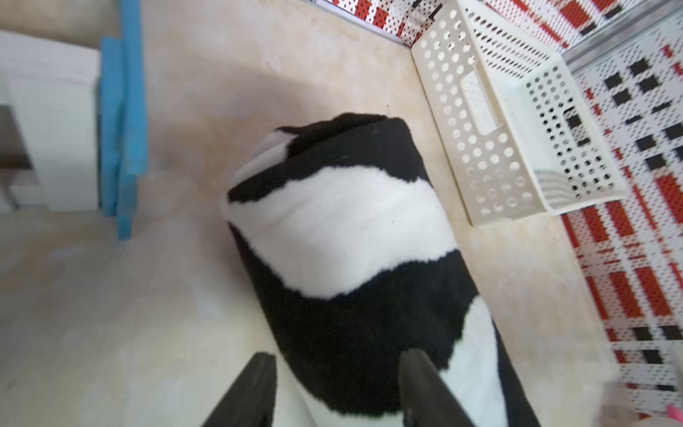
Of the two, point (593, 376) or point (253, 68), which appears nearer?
point (253, 68)

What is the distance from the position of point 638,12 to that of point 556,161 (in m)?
0.233

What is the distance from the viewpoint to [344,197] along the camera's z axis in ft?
0.465

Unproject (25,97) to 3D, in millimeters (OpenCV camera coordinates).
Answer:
(-88, -30, 82)

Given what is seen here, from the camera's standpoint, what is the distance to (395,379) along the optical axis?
0.444ft

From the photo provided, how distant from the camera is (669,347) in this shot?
48.5 cm

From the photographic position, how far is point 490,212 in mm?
332

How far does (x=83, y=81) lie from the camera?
0.269 ft

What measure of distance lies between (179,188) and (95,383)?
0.315ft

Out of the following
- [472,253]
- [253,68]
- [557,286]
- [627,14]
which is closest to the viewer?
[253,68]

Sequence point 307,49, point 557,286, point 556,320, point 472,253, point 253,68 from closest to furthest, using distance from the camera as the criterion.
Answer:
point 253,68
point 307,49
point 472,253
point 556,320
point 557,286

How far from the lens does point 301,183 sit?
0.465 feet

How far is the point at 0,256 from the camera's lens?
0.131 meters

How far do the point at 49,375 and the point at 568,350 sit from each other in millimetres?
494

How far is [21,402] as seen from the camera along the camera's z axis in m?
0.124

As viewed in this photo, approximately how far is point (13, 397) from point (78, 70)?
0.417ft

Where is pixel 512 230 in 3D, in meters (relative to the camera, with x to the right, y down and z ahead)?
(0.221, 0.019, 0.410)

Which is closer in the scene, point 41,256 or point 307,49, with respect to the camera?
point 41,256

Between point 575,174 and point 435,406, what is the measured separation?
607 mm

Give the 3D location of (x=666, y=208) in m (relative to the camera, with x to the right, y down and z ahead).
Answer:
(0.488, -0.009, 0.476)

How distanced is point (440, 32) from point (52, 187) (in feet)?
1.263

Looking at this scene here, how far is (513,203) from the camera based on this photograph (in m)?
0.311

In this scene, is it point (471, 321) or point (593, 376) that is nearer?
point (471, 321)
